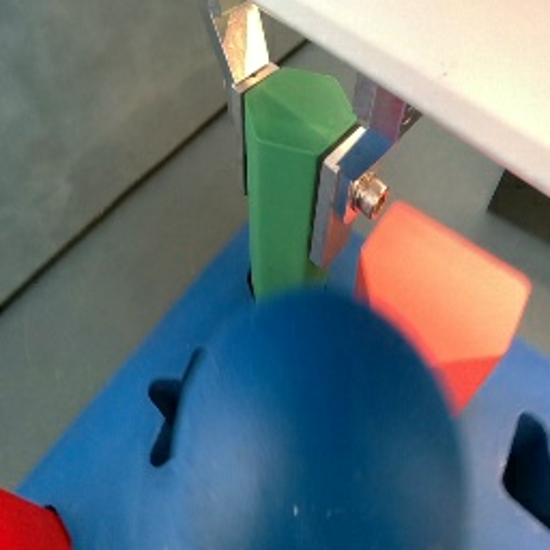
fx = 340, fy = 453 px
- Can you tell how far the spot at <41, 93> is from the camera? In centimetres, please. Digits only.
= 26.5
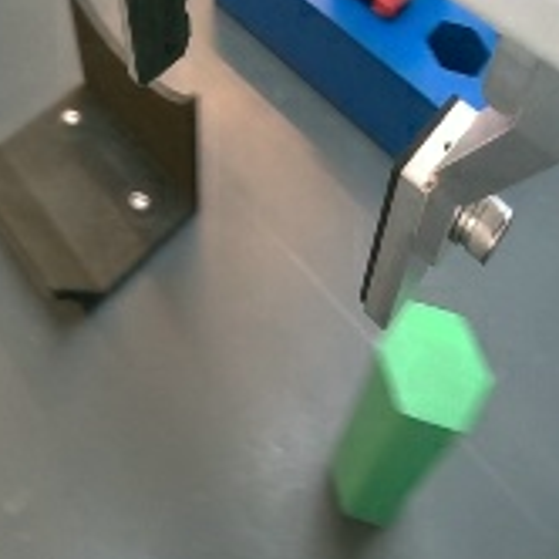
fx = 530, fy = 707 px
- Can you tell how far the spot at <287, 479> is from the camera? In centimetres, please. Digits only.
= 27.6
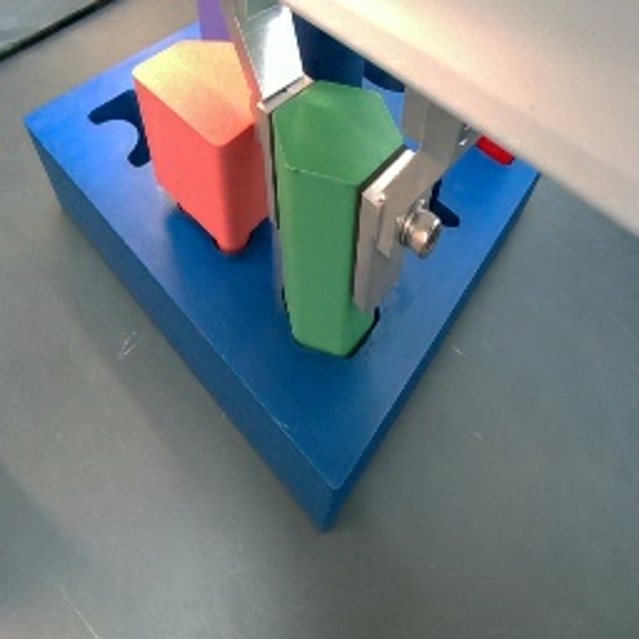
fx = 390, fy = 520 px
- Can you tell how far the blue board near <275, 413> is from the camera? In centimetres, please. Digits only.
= 15.0
